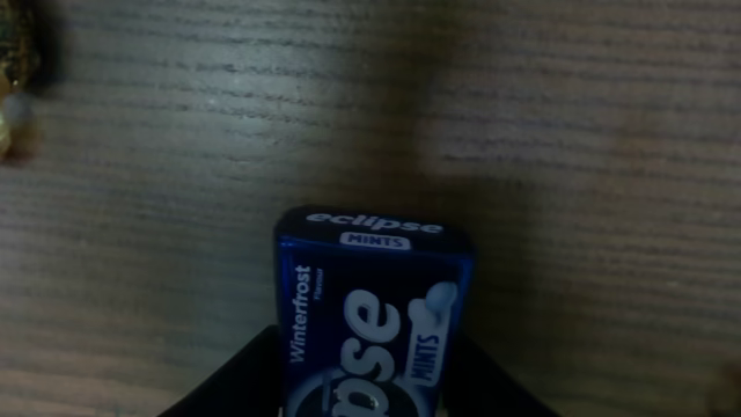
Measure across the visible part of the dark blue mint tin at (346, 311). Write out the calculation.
Actual size ~ 3.4 cm
Edge pixels: (279, 311), (461, 311)
Size in pixels = 461 - 279 = 182 px
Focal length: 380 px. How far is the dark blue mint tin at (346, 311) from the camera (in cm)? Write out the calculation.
Distance = focal length * actual size / size in pixels = 380 * 3.4 / 182 = 7.1 cm
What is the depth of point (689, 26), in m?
0.075
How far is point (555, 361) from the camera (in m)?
0.098
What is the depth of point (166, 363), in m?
0.102
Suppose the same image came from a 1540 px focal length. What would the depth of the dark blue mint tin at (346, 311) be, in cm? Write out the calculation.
Distance = focal length * actual size / size in pixels = 1540 * 3.4 / 182 = 28.8 cm
